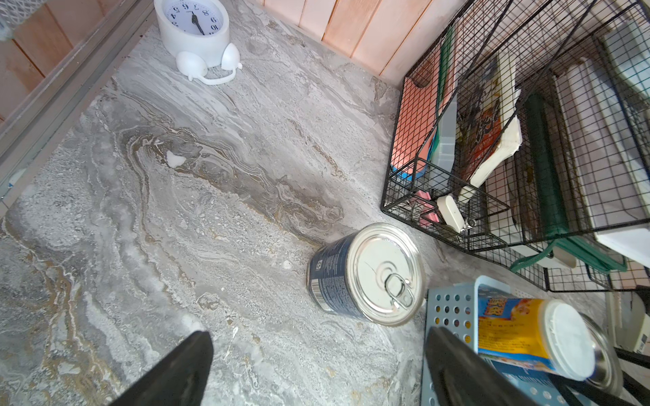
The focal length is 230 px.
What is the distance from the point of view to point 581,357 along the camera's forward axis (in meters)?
0.209

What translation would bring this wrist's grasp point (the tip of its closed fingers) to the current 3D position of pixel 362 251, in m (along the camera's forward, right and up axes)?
(0.111, 0.039, 0.013)

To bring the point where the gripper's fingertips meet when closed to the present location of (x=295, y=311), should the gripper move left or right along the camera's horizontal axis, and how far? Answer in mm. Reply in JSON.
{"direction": "left", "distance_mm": 28}

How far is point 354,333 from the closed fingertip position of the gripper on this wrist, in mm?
223

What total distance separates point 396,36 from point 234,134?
34.3 centimetres

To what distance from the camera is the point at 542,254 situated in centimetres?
32.4

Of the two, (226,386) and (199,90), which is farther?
(199,90)

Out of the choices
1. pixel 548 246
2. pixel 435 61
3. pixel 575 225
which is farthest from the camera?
pixel 435 61

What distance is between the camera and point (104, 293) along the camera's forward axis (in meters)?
0.215

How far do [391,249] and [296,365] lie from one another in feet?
0.537

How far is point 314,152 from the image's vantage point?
1.134ft

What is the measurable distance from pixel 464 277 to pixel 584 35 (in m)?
0.391

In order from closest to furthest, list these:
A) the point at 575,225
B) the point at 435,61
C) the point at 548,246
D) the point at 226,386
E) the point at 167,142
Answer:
the point at 226,386, the point at 167,142, the point at 575,225, the point at 548,246, the point at 435,61

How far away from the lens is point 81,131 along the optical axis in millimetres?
245

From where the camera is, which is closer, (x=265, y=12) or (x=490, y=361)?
(x=490, y=361)

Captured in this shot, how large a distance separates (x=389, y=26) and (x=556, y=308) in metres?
0.448

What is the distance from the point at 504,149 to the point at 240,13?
17.45 inches

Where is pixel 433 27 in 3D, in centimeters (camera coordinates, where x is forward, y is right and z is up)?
(39.4, 19.8, 29.2)

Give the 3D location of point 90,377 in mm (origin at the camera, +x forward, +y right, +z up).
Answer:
(196, -198, -138)

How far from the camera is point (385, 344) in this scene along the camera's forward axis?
0.300 metres

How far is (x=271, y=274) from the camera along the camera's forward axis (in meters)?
0.273

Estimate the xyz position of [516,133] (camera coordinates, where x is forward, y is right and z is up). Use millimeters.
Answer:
(305, 266, 93)

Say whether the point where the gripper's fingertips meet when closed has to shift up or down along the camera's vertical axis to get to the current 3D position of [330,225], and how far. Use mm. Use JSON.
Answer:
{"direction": "up", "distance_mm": 26}

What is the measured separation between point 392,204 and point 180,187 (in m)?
0.277

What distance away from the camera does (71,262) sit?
213 mm

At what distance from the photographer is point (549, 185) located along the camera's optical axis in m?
0.343

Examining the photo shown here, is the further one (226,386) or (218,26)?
(218,26)
